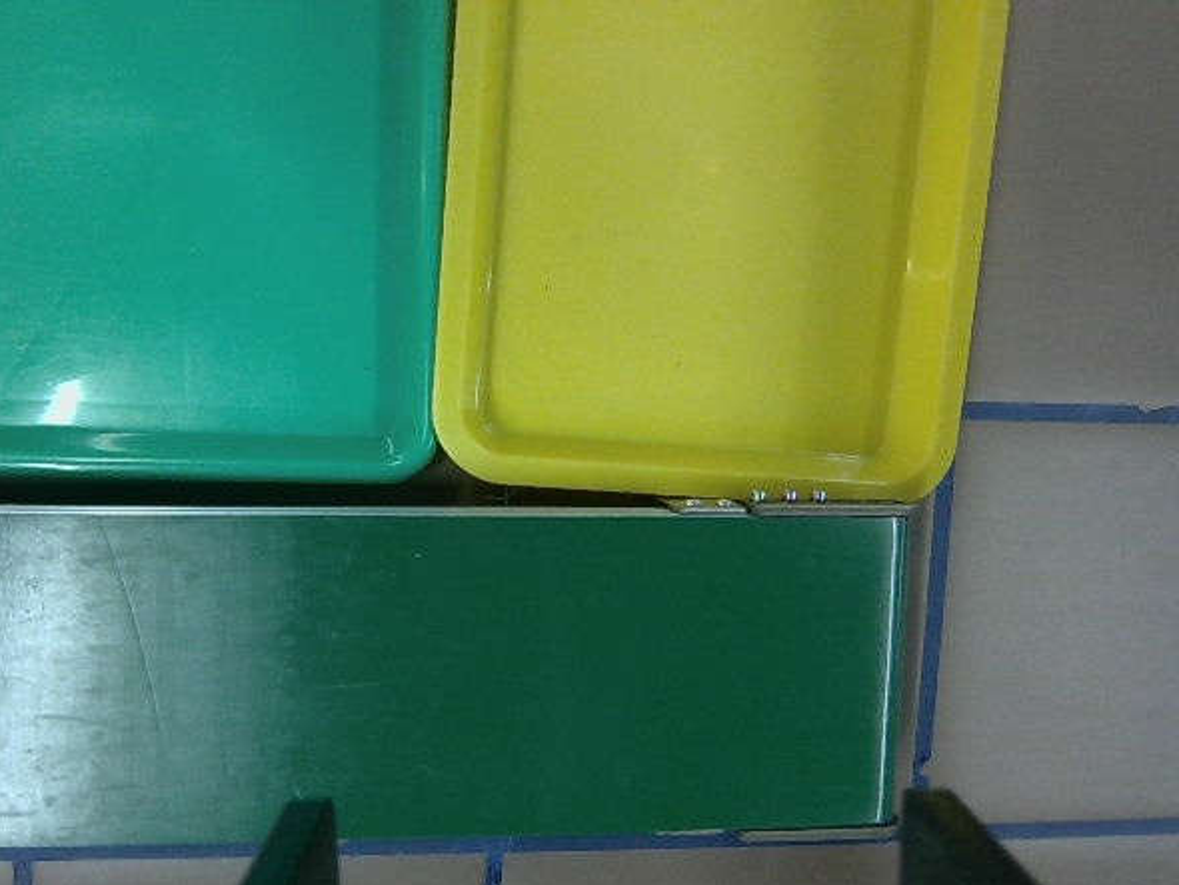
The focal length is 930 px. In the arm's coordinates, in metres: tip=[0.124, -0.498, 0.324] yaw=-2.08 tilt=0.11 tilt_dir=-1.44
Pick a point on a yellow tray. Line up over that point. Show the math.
Yellow tray: pixel (714, 200)
Going straight down, the gripper lands at: (523, 584)
Offset right in the image ≈ 0.105 m
Offset up in the image ≈ 0.183 m
Image right, in the arm's axes = (cos(yaw), sin(yaw)) = (cos(-2.08), sin(-2.08)) = (-0.487, -0.873)
Image up, in the arm's axes = (-sin(yaw), cos(yaw)) = (0.873, -0.487)
Move = offset right · image right + offset up · image up = 0.105 · (-0.487, -0.873) + 0.183 · (0.873, -0.487) = (0.109, -0.181) m
New position = tip + move = (0.124, -0.498) + (0.109, -0.181) = (0.233, -0.679) m
Distance to move = √(0.109² + (-0.181)²) = 0.211 m
Already lined up (within 0.02 m)? 0.211 ≥ 0.02, so no
